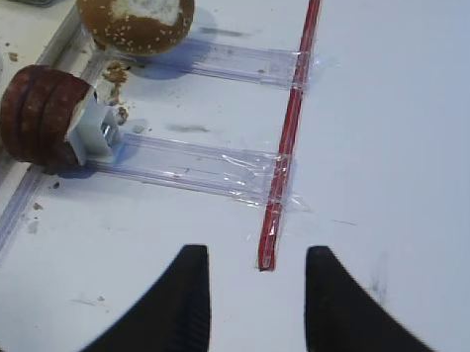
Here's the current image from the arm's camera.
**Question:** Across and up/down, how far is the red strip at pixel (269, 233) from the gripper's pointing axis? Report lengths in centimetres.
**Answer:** 0.9 cm to the right, 9.2 cm down

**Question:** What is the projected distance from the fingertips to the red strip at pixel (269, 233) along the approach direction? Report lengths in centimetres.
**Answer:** 17.2 cm

